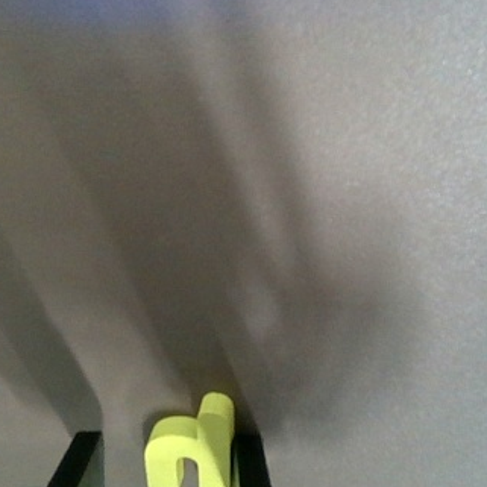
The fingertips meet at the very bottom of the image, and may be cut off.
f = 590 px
Q1. What's the image-vertical offset of the small yellow foam letter near (199, 439) from the gripper's line in the wrist camera?
A1. Up: 20 millimeters

Q2. What lateral offset do the fingertips have to make up to be aligned with the small yellow foam letter near (199, 439)?
A2. Right: 10 millimeters

